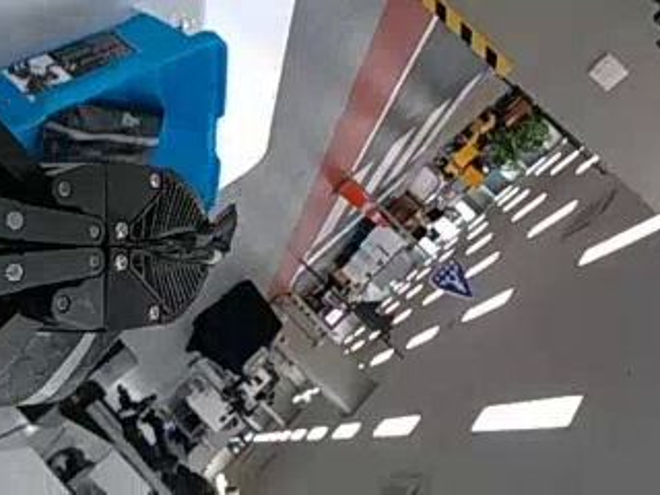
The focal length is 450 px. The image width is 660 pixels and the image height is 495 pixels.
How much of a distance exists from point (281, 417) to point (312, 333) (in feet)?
6.95

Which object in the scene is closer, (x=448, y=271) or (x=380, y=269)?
(x=448, y=271)

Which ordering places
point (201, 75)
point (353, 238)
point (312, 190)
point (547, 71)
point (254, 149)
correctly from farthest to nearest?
point (353, 238), point (312, 190), point (547, 71), point (254, 149), point (201, 75)

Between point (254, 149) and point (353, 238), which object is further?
point (353, 238)

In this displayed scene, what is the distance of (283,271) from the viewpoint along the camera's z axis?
6571 mm

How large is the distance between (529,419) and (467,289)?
5.630 ft

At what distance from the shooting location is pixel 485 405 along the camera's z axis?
13.247 feet

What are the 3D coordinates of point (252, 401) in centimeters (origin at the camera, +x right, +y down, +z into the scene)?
(-116.6, 233.1, 681.2)

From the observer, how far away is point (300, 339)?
24.663 feet

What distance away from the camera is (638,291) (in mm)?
3529

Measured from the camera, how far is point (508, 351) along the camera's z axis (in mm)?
4480

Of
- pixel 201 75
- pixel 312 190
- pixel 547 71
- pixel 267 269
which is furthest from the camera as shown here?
pixel 267 269

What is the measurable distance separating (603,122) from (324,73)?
154.6cm

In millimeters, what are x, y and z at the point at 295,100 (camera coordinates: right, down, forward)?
(-202, -884, 2677)

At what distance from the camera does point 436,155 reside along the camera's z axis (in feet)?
30.36

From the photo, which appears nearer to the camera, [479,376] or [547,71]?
[547,71]

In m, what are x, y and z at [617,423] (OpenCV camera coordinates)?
(1.743, 1.071, 2.613)

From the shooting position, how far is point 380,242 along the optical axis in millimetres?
8864

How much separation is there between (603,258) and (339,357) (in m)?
4.41

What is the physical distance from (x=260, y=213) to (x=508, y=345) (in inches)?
113.20

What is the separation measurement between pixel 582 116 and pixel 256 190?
218.7cm

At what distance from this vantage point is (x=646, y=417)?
8.124 feet

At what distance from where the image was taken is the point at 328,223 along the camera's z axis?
6.39m
